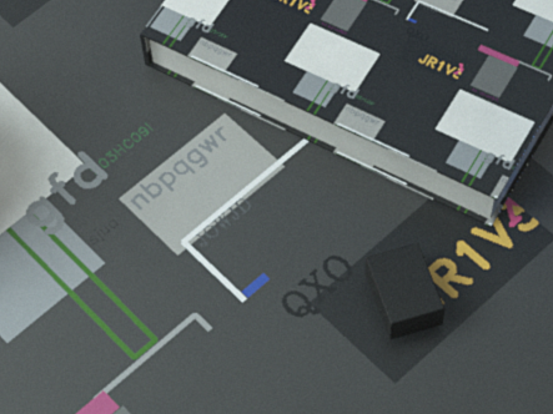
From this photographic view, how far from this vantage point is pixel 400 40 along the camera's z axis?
0.538 m

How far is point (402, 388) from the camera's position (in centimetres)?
49.6

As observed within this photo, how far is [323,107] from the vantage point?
0.526 meters

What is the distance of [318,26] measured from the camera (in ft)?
1.780

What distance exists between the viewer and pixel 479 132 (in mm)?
519

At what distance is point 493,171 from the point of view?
51.1 centimetres

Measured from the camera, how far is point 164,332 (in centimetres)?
50.8

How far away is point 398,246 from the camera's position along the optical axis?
1.712 feet

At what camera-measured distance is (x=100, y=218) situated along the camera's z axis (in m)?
0.531
